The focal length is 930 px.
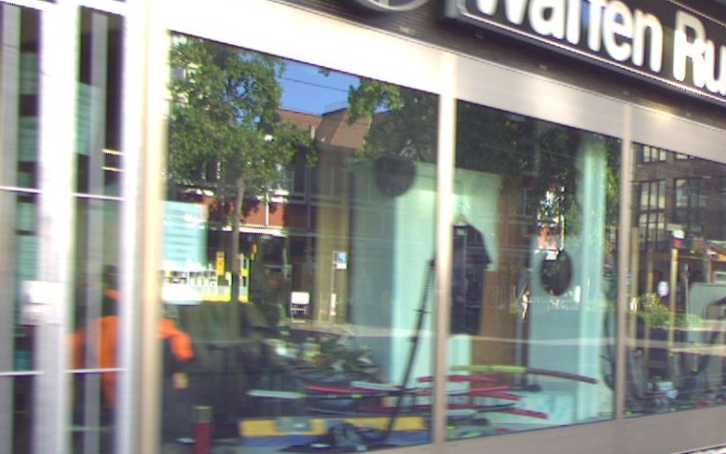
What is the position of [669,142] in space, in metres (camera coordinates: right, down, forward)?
(2.29, -0.61, 6.77)

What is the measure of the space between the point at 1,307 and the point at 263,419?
1.80 metres

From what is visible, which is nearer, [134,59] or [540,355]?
[134,59]

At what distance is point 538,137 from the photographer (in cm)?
675

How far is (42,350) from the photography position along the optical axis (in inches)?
151

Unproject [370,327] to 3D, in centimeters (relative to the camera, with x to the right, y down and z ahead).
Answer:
(6, 67, 637)

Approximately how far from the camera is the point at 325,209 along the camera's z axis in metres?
6.52

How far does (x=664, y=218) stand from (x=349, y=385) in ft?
19.1

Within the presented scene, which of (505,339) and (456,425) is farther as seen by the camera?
(505,339)

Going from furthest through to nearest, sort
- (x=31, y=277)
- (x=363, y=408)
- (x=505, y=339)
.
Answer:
(x=505, y=339) → (x=363, y=408) → (x=31, y=277)

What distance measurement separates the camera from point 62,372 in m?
3.86

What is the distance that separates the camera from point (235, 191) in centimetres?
925

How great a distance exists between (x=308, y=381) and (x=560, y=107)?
90.5 inches

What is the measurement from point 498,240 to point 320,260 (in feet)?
4.40

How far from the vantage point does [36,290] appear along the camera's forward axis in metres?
3.75

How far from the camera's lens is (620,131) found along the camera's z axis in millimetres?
6413

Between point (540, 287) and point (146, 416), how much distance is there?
348 centimetres

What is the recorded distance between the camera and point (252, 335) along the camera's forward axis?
621 cm

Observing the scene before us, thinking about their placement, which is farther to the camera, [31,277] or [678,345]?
[678,345]

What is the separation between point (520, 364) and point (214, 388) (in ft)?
7.58

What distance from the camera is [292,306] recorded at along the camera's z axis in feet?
21.2

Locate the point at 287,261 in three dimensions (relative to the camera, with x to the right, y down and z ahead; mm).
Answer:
(-521, 239, 6689)

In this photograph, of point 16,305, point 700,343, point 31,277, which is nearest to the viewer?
point 16,305
